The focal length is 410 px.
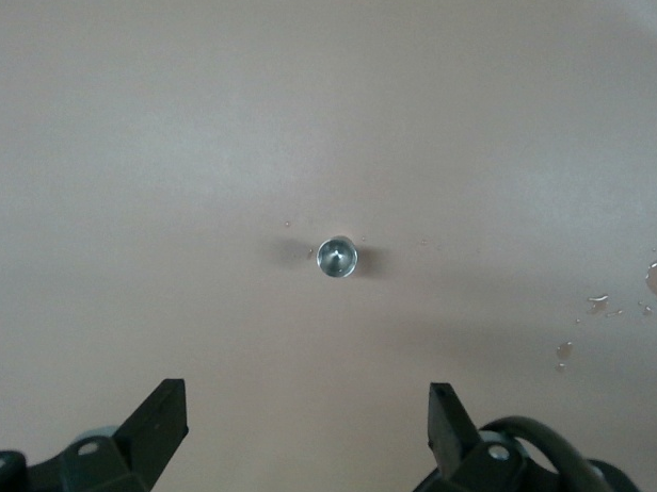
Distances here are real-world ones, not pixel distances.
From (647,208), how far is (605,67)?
208mm

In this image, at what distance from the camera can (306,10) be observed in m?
0.58

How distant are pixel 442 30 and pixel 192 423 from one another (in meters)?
0.70

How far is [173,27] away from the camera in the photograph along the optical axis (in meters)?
0.60

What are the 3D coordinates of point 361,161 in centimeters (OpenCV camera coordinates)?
(4.7, -12.3, 60.0)

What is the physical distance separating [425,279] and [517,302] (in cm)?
14.1

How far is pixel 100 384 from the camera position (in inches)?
25.76

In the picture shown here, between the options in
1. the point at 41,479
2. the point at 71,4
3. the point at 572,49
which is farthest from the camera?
the point at 71,4

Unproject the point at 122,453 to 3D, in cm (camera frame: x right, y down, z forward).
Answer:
(-5.9, 5.9, 11.7)

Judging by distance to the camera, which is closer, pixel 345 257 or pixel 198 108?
pixel 345 257

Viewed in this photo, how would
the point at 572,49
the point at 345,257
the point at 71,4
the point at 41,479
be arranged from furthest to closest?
the point at 71,4
the point at 572,49
the point at 345,257
the point at 41,479

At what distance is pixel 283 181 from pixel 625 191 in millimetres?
492

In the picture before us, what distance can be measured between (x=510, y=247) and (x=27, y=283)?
740 mm

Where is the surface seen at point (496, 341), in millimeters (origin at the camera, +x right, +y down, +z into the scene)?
(251, 143, 611)

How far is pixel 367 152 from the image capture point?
0.60 m

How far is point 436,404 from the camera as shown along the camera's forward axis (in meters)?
0.14

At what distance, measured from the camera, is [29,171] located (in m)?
0.63

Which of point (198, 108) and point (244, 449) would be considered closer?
point (198, 108)

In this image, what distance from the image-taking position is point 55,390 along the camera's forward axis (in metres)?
0.66

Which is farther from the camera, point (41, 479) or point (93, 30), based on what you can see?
point (93, 30)

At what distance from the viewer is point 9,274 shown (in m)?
0.65

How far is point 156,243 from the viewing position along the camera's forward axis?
629 millimetres

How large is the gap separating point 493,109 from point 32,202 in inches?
27.63
